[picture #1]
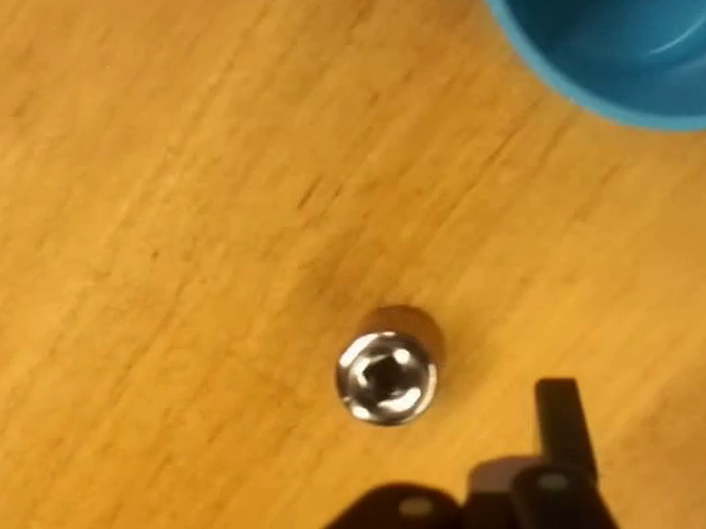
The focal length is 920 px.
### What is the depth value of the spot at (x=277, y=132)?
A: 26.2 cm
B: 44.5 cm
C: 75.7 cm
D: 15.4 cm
A: 26.2 cm

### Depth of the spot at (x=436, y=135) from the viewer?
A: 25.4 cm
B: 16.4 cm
A: 25.4 cm

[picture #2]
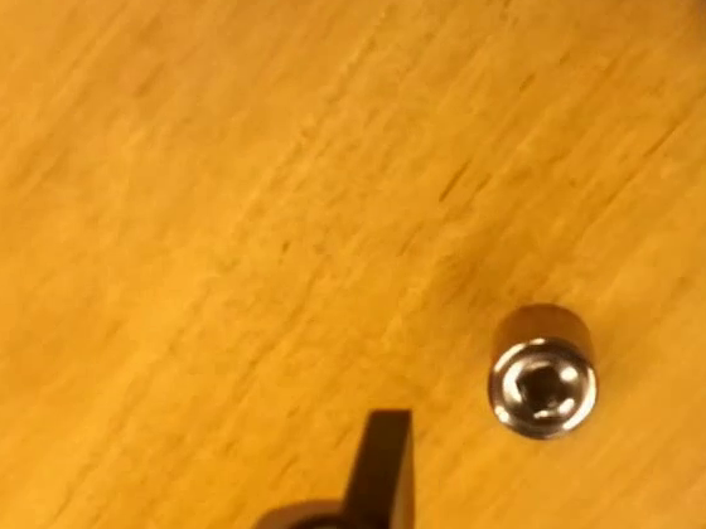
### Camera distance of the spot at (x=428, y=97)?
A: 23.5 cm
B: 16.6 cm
A: 23.5 cm

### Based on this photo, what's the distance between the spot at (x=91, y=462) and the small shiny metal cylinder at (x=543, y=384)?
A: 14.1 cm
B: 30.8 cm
A: 14.1 cm

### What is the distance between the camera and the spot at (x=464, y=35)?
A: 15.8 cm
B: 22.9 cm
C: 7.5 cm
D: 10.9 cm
B: 22.9 cm

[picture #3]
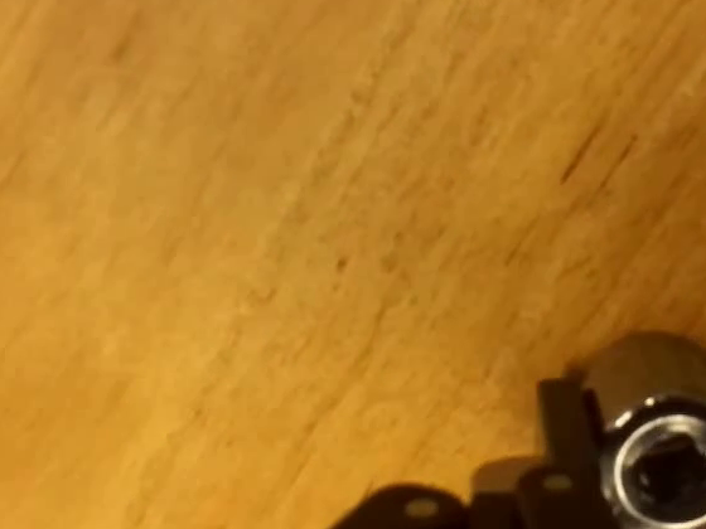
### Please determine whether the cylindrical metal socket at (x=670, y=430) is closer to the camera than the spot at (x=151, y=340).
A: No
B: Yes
B: Yes

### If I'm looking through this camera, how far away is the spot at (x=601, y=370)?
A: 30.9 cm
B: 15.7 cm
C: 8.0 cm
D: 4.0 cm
B: 15.7 cm

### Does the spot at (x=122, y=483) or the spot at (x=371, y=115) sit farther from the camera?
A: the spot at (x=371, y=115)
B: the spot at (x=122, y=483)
B: the spot at (x=122, y=483)

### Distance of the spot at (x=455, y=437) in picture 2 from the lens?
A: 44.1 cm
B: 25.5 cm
B: 25.5 cm

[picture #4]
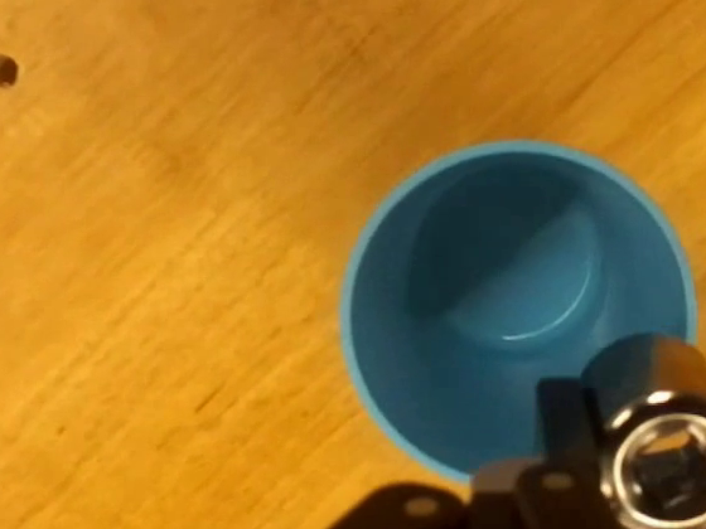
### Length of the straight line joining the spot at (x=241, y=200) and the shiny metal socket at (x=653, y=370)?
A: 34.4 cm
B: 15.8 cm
B: 15.8 cm

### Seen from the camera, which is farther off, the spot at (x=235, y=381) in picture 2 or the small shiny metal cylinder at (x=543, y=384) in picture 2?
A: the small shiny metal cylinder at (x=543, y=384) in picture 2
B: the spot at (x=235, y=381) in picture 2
B: the spot at (x=235, y=381) in picture 2

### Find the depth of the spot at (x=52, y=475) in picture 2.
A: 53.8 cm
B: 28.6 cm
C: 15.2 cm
B: 28.6 cm

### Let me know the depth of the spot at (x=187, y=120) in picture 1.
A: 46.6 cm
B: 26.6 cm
B: 26.6 cm

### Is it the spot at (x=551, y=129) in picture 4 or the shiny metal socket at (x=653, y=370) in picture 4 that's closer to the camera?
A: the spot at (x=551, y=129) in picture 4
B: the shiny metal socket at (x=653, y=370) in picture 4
B: the shiny metal socket at (x=653, y=370) in picture 4

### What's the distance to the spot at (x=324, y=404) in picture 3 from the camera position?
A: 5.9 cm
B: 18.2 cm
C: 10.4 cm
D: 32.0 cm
B: 18.2 cm

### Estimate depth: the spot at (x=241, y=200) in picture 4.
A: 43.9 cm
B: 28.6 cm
B: 28.6 cm

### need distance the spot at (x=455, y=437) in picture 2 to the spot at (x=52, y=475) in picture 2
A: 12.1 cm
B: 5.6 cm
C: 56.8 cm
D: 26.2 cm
A: 12.1 cm

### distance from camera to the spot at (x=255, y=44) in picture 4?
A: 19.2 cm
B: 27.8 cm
B: 27.8 cm

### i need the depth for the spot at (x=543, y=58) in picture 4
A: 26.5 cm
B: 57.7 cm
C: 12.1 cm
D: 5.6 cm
A: 26.5 cm

